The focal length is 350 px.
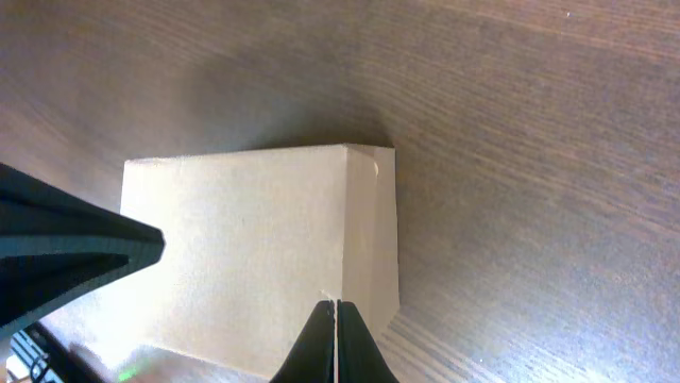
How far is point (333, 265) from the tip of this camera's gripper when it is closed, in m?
0.10

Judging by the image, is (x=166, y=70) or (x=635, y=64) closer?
(x=635, y=64)

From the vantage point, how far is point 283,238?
0.21 metres

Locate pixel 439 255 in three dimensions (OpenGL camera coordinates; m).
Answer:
(0.081, -0.052, -0.273)

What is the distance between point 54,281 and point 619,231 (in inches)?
12.31

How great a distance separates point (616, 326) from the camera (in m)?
0.23

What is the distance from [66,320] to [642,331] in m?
0.69

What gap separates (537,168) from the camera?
240 millimetres

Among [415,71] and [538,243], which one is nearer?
[538,243]

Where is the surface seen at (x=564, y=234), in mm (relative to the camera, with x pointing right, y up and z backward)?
(157, -31, -236)

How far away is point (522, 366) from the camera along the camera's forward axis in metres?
0.25

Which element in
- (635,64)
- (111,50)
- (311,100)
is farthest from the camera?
(111,50)

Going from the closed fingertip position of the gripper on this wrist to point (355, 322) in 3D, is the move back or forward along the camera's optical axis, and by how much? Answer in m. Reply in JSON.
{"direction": "back", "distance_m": 0.018}

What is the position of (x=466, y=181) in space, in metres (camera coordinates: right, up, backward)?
(0.098, 0.007, -0.260)

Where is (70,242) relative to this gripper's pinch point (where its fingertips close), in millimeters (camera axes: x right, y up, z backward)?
(-96, 16, -29)

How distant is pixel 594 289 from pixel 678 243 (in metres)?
0.05

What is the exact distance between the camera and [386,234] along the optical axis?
0.26m

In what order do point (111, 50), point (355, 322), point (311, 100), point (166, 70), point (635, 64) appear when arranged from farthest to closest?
point (111, 50)
point (166, 70)
point (311, 100)
point (635, 64)
point (355, 322)

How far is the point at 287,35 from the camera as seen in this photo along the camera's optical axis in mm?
317

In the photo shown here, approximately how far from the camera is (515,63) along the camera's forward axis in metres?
0.24

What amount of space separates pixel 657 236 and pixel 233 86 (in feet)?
1.18

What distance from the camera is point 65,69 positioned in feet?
1.54

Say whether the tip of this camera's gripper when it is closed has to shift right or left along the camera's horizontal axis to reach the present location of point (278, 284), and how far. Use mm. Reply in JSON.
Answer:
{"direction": "left", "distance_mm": 35}

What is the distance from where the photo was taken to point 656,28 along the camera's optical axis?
8.15 inches

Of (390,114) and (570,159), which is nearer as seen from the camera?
(570,159)

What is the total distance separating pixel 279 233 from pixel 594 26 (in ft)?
0.79

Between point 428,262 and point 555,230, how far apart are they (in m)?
0.09
